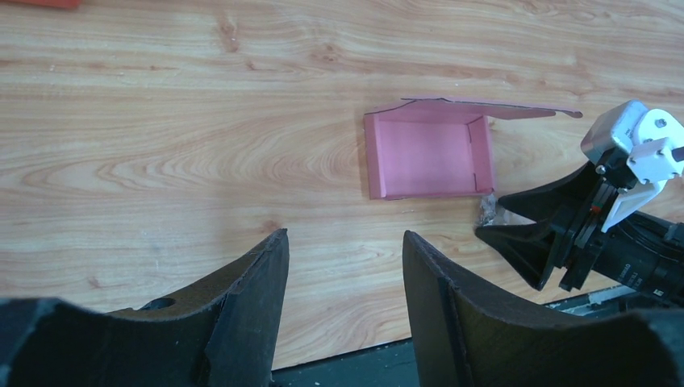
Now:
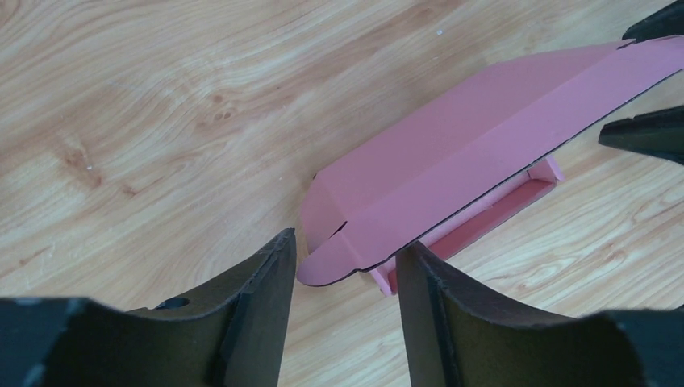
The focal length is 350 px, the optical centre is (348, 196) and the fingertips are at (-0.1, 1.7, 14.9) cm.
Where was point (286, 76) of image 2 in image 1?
[372, 59]
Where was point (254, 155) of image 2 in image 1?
[336, 89]
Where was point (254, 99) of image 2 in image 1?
[349, 60]
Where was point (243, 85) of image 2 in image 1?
[346, 49]
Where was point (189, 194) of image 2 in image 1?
[287, 89]
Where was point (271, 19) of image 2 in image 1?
[375, 28]
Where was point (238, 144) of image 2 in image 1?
[330, 78]
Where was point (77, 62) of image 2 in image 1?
out of view
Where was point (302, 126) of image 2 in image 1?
[369, 89]
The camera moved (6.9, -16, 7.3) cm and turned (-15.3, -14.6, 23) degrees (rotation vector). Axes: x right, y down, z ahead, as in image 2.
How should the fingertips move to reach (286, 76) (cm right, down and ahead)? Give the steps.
Match in image 1: (372, 59)
Lens distortion: small
Without the rotation = (372, 59) rotated by (15.3, 14.6, -23) degrees = (385, -87)
Shift in y = -87 - 76 = -163 px
Pixels from centre = -87 - 196 = -283 px
Depth = (focal length × move down - pixels from centre × move ahead) / shift = (350 × (-16) - (-283) × 7.3) / (-163) = (-5600 - (-2065.9)) / (-163) = -3534.1 / (-163) = 21.7 cm
Right of the camera = (x - centre x) × depth / focal length = (286 - 348) × 21.7 / 350 = -3.8 cm
Down from the camera = (y - centre y) × depth / focal length = (76 - 196) × 21.7 / 350 = -7.4 cm
Offset = (right, down, depth) - fingertips = (-3.8, -7.4, 21.7) - (-0.1, 1.7, 14.9) = (-3.7, -9.1, 6.8) cm
Would closing now pinch that exact spot? no
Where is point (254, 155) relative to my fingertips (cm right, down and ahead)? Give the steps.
Match in image 1: (336, 89)
Lens distortion: small
Without the rotation = (336, 89) rotated by (15.3, 14.6, -23) degrees = (361, -28)
Shift in y = -28 - 155 = -183 px
Pixels from centre = -28 - 196 = -224 px
Depth = (focal length × move down - pixels from centre × move ahead) / shift = (350 × (-16) - (-224) × 7.3) / (-183) = (-5600 - (-1635.2)) / (-183) = -3964.8 / (-183) = 21.7 cm
Right of the camera = (x - centre x) × depth / focal length = (254 - 348) × 21.7 / 350 = -5.8 cm
Down from the camera = (y - centre y) × depth / focal length = (155 - 196) × 21.7 / 350 = -2.5 cm
Offset = (right, down, depth) - fingertips = (-5.8, -2.5, 21.7) - (-0.1, 1.7, 14.9) = (-5.7, -4.2, 6.8) cm
Would closing now pinch that exact spot? no
